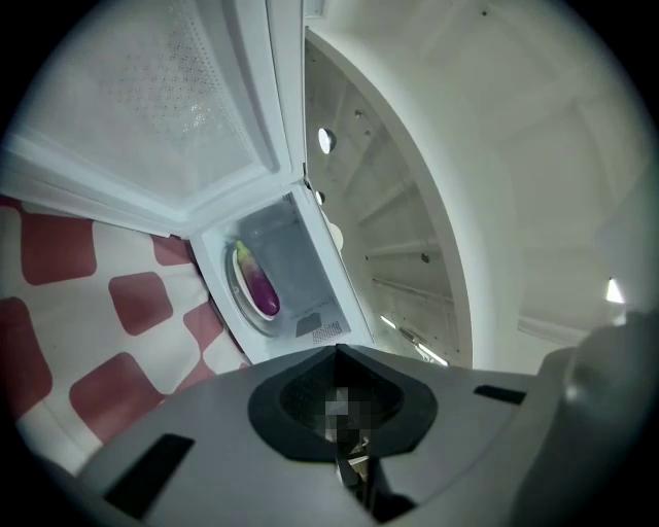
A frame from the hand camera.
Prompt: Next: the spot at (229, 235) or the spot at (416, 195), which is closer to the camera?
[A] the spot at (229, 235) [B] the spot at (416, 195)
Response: A

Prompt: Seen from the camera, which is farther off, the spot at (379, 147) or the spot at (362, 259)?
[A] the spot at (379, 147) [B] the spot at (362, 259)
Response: B

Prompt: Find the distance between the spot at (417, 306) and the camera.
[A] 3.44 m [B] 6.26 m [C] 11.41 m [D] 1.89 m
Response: A

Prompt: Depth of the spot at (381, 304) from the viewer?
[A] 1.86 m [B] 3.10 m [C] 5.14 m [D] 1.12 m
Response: C

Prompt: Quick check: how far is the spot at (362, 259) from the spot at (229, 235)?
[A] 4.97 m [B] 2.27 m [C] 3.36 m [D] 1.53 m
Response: A

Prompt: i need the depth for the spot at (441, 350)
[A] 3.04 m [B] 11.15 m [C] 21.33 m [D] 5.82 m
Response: A

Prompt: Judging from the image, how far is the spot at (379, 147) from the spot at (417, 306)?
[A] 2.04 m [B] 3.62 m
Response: B

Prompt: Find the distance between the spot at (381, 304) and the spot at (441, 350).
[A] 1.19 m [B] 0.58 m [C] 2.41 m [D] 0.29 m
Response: C

